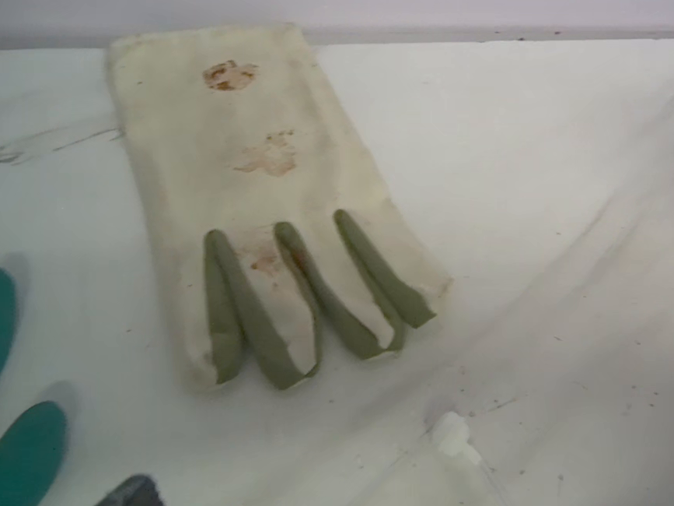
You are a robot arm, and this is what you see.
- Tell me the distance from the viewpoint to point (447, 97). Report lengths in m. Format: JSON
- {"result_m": 0.380}
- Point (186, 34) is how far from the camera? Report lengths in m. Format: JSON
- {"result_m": 0.386}
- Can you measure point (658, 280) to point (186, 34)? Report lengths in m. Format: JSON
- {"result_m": 0.358}
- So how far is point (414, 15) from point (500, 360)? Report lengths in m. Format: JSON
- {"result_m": 0.282}
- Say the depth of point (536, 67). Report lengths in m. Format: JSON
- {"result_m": 0.401}
